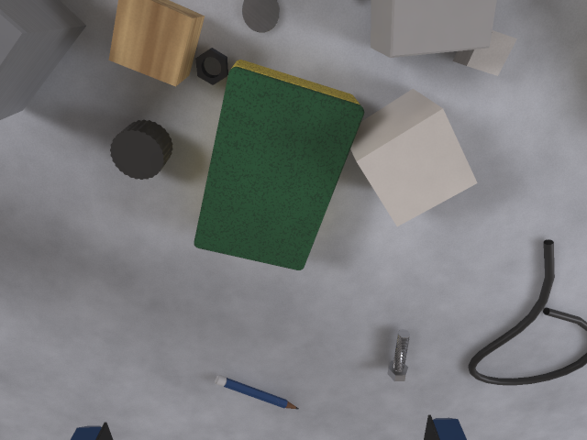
Depth-wise, along the approach, the cube @ [156, 38] lies in front of the fingers by 0.126 metres.
Right now, the coin @ [260, 14] is 0.195 metres from the gripper tips.
The lateral correction needed for the bolt is to the right.
The lateral move that lines the hand up with the cube @ [156, 38] is 0.057 metres to the left.
